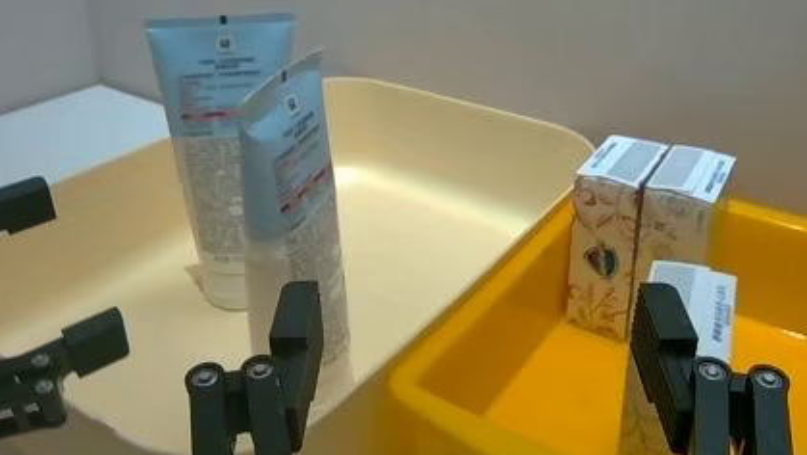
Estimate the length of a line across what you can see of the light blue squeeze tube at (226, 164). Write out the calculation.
Physical size ≈ 17.3 cm
Endpoints: (220, 16), (233, 309)
Size in the image = √((233 − 220)² + (309 − 16)²) = 293 px
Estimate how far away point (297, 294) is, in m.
0.167
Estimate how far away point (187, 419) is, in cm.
37.8
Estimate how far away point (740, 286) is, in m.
0.446
